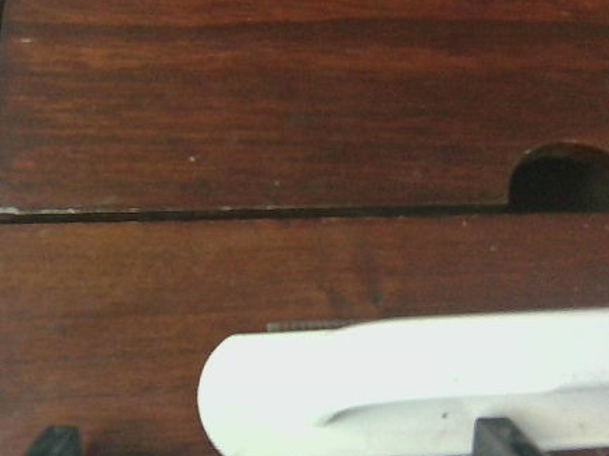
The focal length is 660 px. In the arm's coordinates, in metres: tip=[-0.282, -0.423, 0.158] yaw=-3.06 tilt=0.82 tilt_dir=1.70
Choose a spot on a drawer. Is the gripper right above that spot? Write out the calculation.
Drawer: pixel (211, 78)
Where the gripper would land: (272, 419)
Offset right in the image ≈ -0.010 m
Offset up in the image ≈ 0.023 m
Image right, in the arm's axes = (cos(yaw), sin(yaw)) = (cos(-3.06), sin(-3.06)) = (-0.997, -0.082)
Image up, in the arm's axes = (-sin(yaw), cos(yaw)) = (0.082, -0.997)
Move = offset right · image right + offset up · image up = -0.010 · (-0.997, -0.082) + 0.023 · (0.082, -0.997) = (0.012, -0.022) m
New position = tip + move = (-0.282, -0.423) + (0.012, -0.022) = (-0.270, -0.445) m
Distance to move = √(0.012² + (-0.022)²) = 0.025 m
Lined up (within 0.02 m)? 0.025 ≥ 0.02, so no
